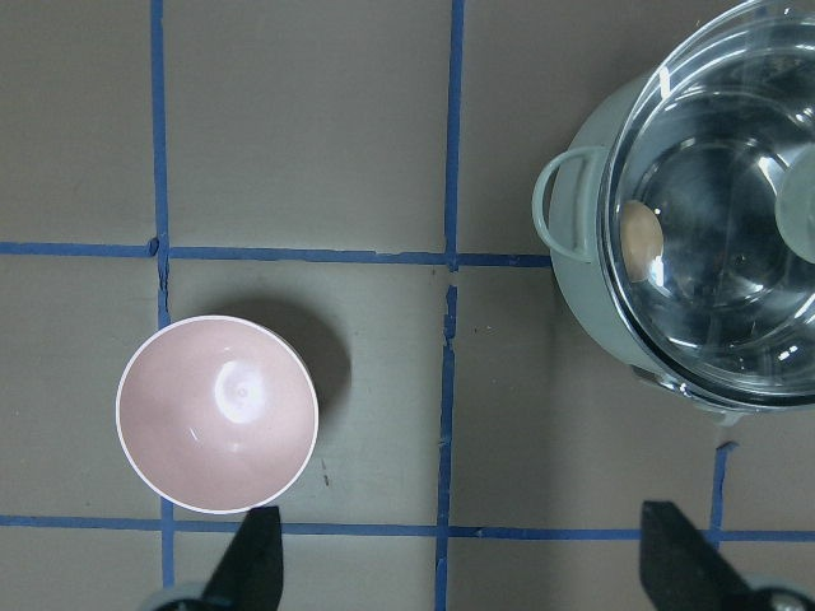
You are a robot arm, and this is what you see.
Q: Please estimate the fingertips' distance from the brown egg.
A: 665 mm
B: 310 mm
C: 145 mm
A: B
